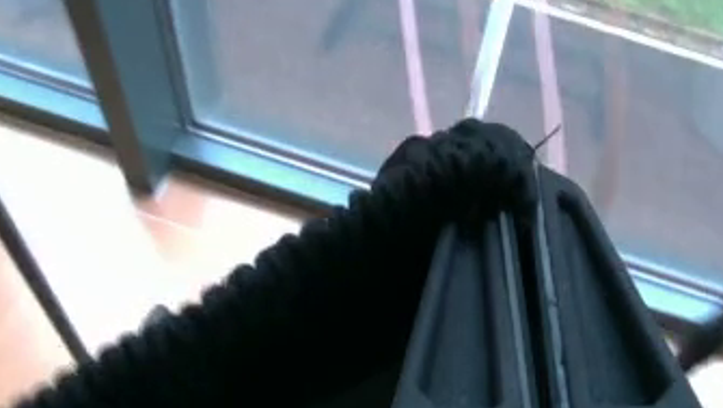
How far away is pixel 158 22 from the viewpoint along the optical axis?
1.355 meters

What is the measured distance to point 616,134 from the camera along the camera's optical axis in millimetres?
1138

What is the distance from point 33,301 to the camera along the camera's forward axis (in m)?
1.429

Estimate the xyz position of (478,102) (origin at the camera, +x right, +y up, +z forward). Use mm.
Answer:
(204, 176, 1199)

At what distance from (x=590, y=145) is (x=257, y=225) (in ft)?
2.321

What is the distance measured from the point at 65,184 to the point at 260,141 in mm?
415

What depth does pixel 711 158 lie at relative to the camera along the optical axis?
1.099 meters

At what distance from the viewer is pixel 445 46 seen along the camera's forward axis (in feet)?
3.751

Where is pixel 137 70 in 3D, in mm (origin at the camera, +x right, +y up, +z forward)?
(-401, 244, 1347)

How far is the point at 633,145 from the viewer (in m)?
1.144

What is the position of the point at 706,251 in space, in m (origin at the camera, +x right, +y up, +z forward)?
(0.668, -0.091, 1.274)

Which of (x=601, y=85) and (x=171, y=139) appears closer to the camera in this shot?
(x=601, y=85)

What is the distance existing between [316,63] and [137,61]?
0.325m

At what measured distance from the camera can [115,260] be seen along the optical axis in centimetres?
146.7

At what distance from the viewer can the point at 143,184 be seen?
1520 mm

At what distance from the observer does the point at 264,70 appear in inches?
53.61

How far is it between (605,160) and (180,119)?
875 mm

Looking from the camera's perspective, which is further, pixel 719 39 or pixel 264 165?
pixel 264 165

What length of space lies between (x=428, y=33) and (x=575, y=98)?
262 millimetres

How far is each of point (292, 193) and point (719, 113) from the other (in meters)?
0.837

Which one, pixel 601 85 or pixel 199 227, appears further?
pixel 199 227
